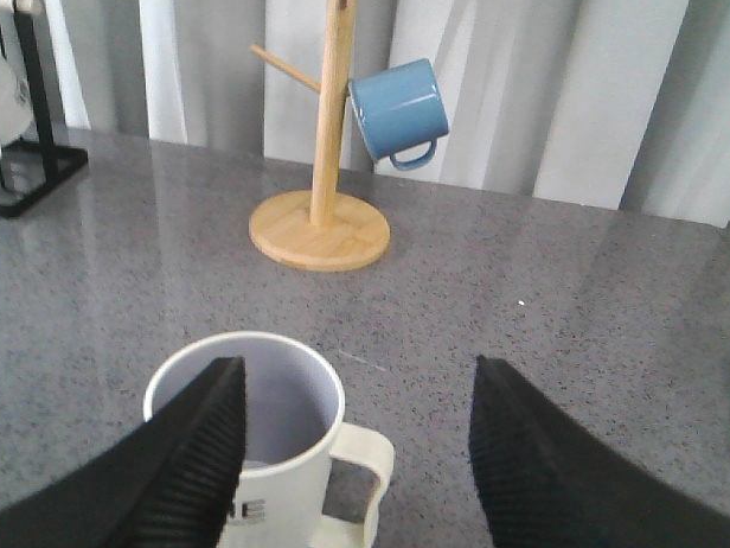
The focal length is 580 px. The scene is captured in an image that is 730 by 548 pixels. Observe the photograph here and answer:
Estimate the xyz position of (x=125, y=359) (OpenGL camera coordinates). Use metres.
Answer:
(-0.158, -0.057, -0.387)

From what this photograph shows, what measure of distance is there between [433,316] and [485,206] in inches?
8.02

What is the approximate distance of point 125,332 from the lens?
40.8cm

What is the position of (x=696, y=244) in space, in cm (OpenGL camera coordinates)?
(34.1, 3.0, -60.1)

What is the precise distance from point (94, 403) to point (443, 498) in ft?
0.705

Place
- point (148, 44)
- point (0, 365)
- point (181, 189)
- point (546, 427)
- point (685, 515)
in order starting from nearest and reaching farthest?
point (685, 515) → point (546, 427) → point (0, 365) → point (181, 189) → point (148, 44)

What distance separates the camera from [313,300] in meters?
0.459

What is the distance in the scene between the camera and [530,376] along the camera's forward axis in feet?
1.368

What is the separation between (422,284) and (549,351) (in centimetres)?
11.6

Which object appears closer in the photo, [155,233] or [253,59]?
[155,233]

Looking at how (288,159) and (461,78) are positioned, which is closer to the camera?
(461,78)

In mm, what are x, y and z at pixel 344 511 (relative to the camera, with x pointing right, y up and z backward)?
(-11, -129, -319)

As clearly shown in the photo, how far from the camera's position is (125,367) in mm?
383

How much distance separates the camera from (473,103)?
0.602 meters

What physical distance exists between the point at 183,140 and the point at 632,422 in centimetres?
54.4

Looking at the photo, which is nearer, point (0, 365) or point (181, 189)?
point (0, 365)

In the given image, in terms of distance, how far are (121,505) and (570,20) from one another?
1.974ft

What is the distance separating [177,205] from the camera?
55.0cm

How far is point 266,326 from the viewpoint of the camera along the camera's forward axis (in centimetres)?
42.8

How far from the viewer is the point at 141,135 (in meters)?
0.695

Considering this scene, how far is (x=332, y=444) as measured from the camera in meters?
0.241

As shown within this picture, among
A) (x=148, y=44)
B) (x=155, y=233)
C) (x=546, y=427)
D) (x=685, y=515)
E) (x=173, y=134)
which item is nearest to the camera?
(x=685, y=515)

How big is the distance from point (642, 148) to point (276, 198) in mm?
392
